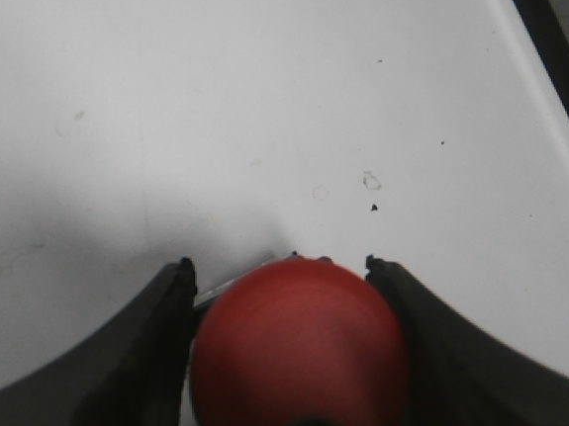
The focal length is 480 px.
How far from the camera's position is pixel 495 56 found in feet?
0.717

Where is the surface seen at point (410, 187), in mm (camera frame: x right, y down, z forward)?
(51, -10, 196)

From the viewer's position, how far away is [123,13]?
0.469 feet

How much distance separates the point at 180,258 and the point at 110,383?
0.267 ft

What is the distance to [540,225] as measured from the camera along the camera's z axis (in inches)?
9.23

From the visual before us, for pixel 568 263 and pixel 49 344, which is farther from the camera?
pixel 568 263

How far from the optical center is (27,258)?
0.437 feet

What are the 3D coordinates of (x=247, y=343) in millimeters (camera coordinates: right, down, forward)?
(-7, 24, 92)

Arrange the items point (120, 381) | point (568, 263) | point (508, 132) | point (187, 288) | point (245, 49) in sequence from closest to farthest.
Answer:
point (120, 381) < point (187, 288) < point (245, 49) < point (508, 132) < point (568, 263)

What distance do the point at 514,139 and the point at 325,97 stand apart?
0.103 m

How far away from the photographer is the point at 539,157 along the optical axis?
0.234m

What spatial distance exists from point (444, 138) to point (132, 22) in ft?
0.432

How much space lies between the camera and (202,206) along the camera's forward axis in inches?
6.13

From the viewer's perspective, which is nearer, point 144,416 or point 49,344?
point 144,416

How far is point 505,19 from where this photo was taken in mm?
221

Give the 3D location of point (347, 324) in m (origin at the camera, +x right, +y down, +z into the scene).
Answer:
(0.012, 0.021, 0.094)

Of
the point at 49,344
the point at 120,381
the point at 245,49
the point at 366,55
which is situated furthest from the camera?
the point at 366,55

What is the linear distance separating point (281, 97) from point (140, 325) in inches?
4.04

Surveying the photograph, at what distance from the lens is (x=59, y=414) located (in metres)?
0.064

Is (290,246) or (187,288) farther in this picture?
(290,246)

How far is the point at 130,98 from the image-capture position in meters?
0.144

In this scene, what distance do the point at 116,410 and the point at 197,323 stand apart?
0.055 meters
